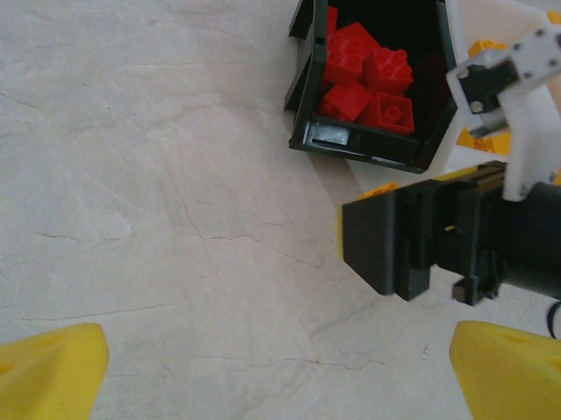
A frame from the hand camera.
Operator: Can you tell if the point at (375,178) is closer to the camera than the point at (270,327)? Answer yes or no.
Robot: No
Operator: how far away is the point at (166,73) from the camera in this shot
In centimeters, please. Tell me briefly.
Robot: It's 29.1 centimetres away.
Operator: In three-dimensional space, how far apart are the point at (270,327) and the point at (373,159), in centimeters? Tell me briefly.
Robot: I'd say 15.4 centimetres.
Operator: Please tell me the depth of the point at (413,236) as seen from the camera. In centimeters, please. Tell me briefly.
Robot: About 17.7 centimetres.
